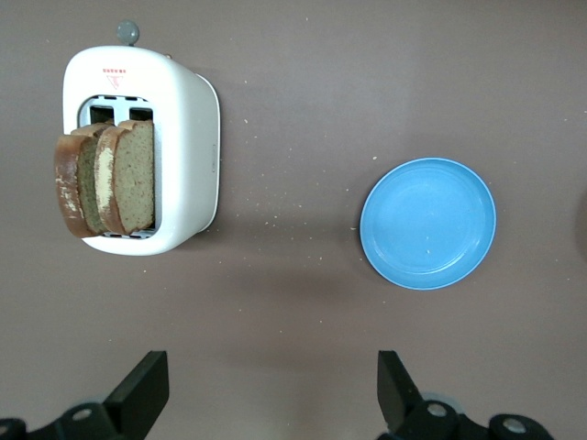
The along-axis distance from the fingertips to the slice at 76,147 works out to 154 mm.
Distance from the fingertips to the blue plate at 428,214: 432 mm.
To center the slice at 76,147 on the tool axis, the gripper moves 183 mm to the left and 116 mm up.
